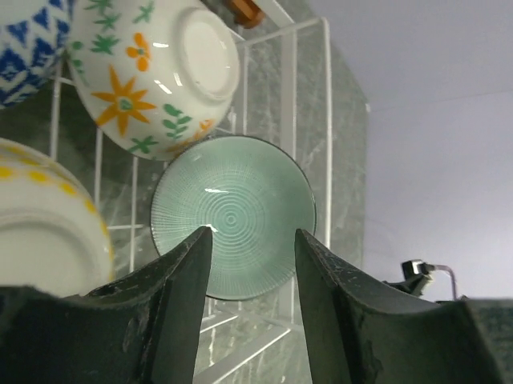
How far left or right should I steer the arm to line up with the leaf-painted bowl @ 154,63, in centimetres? left by 5.8 cm
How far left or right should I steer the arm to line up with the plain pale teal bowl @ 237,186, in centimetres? left by 1.5 cm
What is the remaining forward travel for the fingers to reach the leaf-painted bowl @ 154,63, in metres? 0.083 m
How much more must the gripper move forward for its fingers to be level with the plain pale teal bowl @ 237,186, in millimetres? 63 mm
